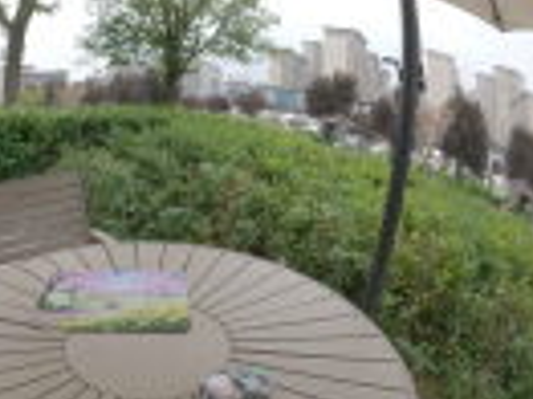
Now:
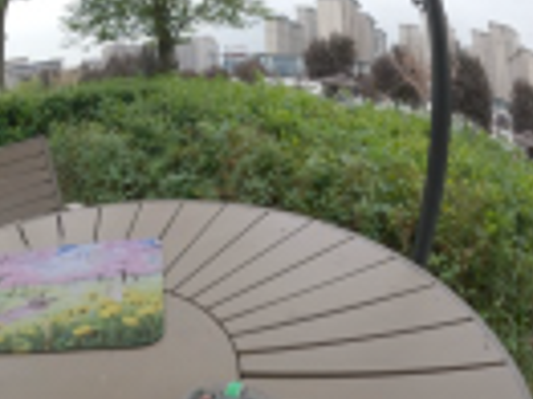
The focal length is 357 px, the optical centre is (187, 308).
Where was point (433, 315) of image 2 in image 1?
[350, 331]
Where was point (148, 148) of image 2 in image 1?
[152, 180]
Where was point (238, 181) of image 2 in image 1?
[230, 220]
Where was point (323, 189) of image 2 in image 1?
[304, 234]
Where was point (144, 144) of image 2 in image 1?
[148, 176]
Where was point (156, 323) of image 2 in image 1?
[187, 323]
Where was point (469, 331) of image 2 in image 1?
[374, 342]
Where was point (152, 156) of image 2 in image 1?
[155, 188]
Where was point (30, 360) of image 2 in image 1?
[115, 336]
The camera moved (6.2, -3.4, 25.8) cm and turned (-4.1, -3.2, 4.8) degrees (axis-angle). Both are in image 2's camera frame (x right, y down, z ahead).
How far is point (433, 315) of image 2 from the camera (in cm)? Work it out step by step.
Match in image 1: (350, 331)
Lens distortion: too large to triangulate
Depth ≈ 31.8 cm
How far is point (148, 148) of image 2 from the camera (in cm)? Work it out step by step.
Match in image 1: (152, 180)
Lens distortion: too large to triangulate
Depth ≈ 244.9 cm
